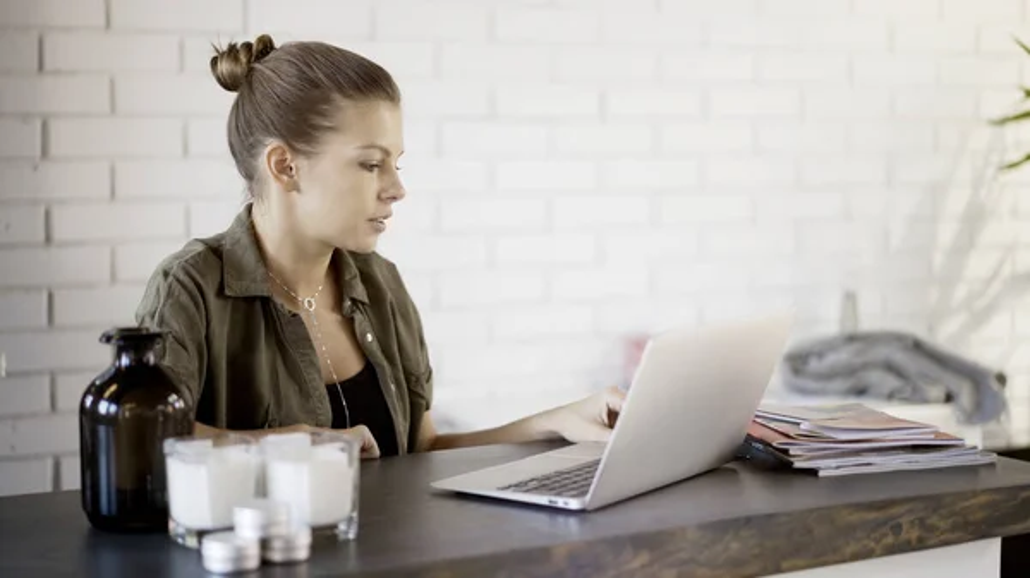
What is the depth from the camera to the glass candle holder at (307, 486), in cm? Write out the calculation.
Opposite edges: (339, 432), (340, 539)
Actual size across the line of sight ≈ 11.4 cm
Size in the image = √((340 - 339)² + (539 - 432)²) = 107 px
Focal length ≈ 1460 px
Depth = focal length · actual size / size in the image = 1460 · 11.4 / 107 = 155.6 cm
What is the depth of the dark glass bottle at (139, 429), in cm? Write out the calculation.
Opposite edges: (135, 327), (135, 531)
Actual size across the line of sight ≈ 22.8 cm
Size in the image = 531 - 327 = 204 px
Depth = focal length · actual size / size in the image = 1460 · 22.8 / 204 = 163.2 cm
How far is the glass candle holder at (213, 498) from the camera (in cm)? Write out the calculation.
Opposite edges: (195, 439), (195, 549)
Actual size across the line of sight ≈ 11.6 cm
Size in the image = 549 - 439 = 110 px
Depth = focal length · actual size / size in the image = 1460 · 11.6 / 110 = 154.0 cm
